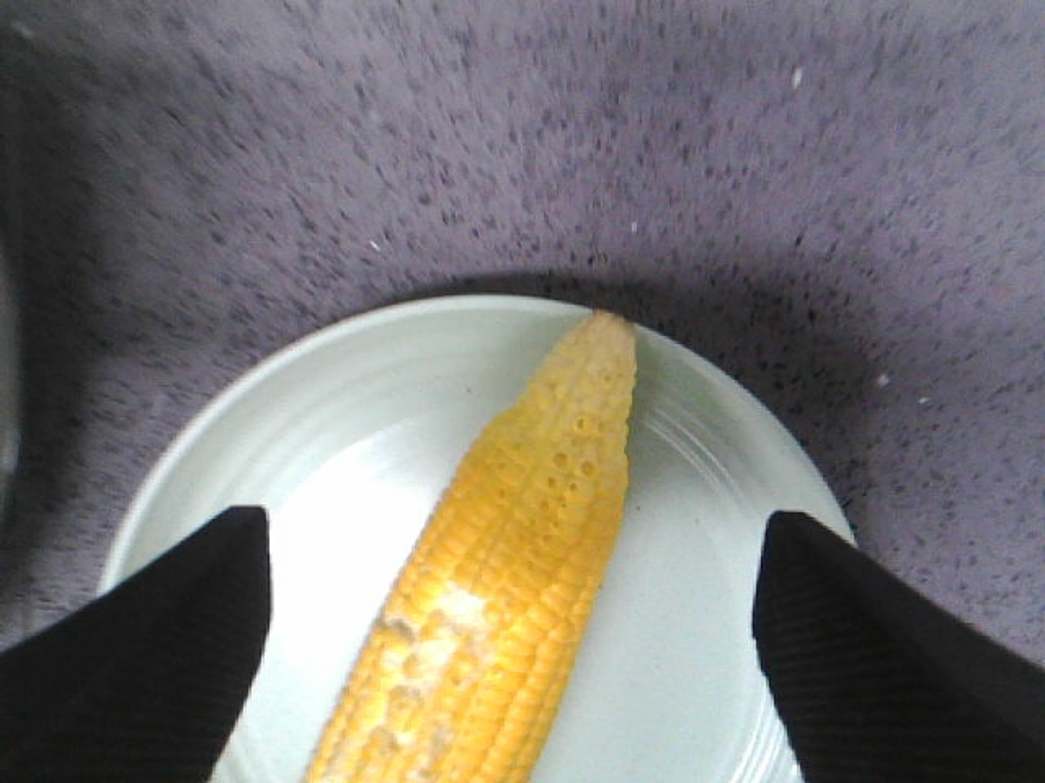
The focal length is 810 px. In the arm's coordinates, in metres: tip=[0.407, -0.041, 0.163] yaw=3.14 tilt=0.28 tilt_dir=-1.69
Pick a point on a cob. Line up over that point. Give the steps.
Cob: at (508, 589)
Going straight down, the gripper lands at: (504, 502)
Offset right in the picture ≈ 0.001 m
Offset up in the picture ≈ -0.018 m
Picture right, in the arm's axes = (cos(yaw), sin(yaw)) = (cos(3.14), sin(3.14)) = (-1.000, 0.002)
Picture up, in the arm's axes = (-sin(yaw), cos(yaw)) = (-0.002, -1.000)
Move = offset right × picture right + offset up × picture up = 0.001 × (-1.000, 0.002) + (-0.018) × (-0.002, -1.000) = (-0.001, 0.018) m
Target = tip + move = (0.407, -0.041) + (-0.001, 0.018) = (0.406, -0.023) m
Distance to move = √((-0.001)² + 0.018²) = 0.018 m
Lined up to begin with (within 0.02 m)? 0.018 < 0.02, so yes
